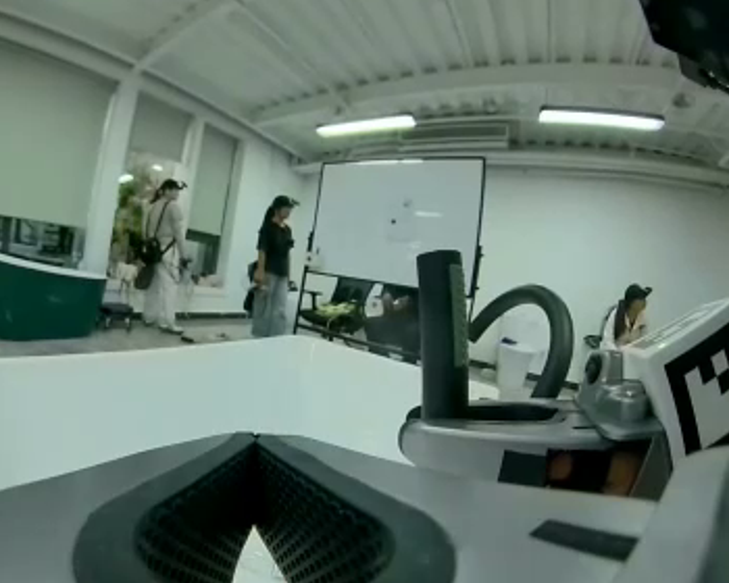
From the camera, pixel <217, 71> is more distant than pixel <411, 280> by 0.49 meters.
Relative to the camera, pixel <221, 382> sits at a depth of 0.77 meters.
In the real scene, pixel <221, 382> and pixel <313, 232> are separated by 1.80 meters, point to point.
